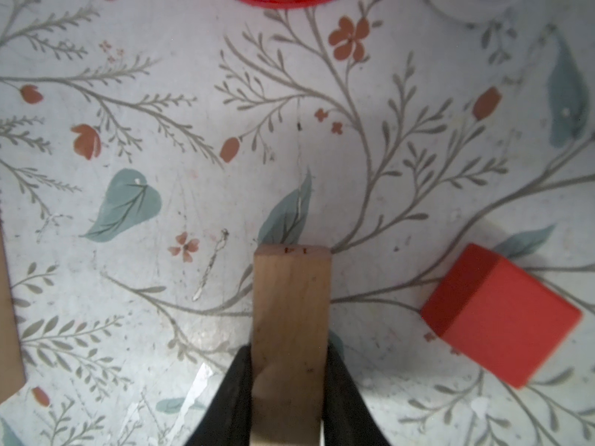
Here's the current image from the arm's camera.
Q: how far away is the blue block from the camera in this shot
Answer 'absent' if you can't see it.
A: absent
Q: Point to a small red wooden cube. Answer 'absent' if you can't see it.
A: (501, 314)
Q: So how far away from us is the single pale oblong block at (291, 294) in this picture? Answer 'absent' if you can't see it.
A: 7.8 centimetres
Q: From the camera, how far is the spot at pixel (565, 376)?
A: 9.6 centimetres
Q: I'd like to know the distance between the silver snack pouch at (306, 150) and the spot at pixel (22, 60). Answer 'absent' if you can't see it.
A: absent
